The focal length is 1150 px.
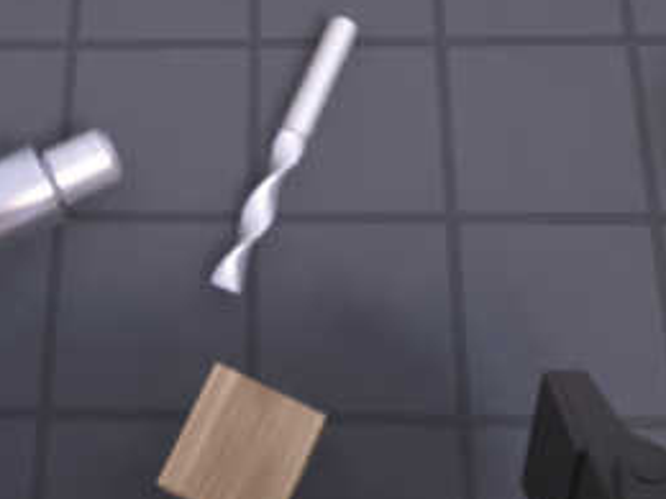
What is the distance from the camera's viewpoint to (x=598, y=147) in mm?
237

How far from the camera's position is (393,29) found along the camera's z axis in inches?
9.56

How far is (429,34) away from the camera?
243 millimetres

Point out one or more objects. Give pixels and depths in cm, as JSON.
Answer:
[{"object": "plug", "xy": [21, 195], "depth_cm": 21.2}, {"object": "block", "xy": [242, 454], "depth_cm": 20.0}]

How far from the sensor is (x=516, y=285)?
22.7 centimetres
